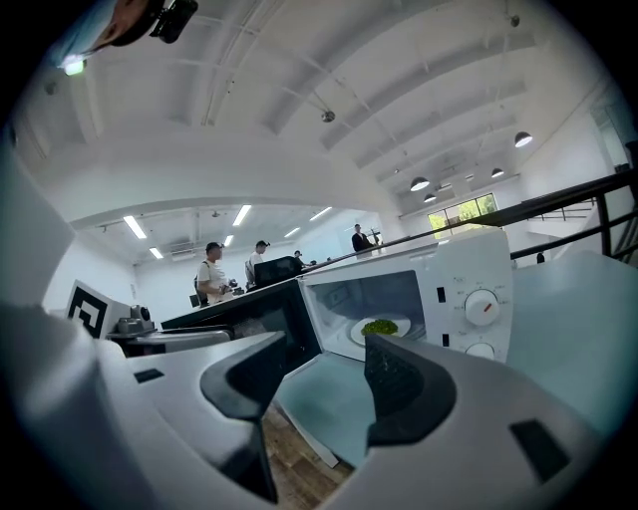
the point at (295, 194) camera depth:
2.5 m.
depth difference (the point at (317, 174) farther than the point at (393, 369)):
2.9 m.
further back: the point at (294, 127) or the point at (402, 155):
The point at (402, 155).
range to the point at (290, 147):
2.6 m.
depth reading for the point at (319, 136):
2.7 m.
